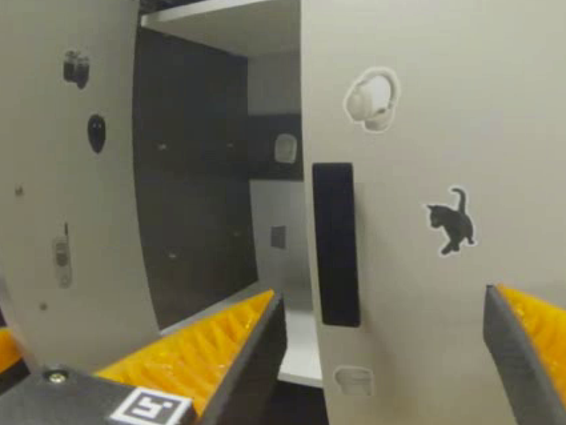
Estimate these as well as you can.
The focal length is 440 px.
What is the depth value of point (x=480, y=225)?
Roughly 317 millimetres.
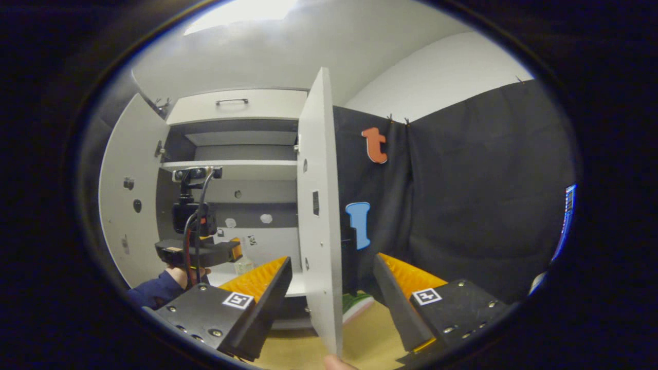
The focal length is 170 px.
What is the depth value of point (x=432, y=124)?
Roughly 872 millimetres.
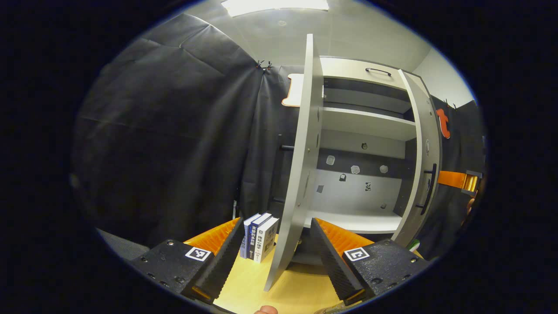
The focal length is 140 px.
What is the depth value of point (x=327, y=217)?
Roughly 484 millimetres.
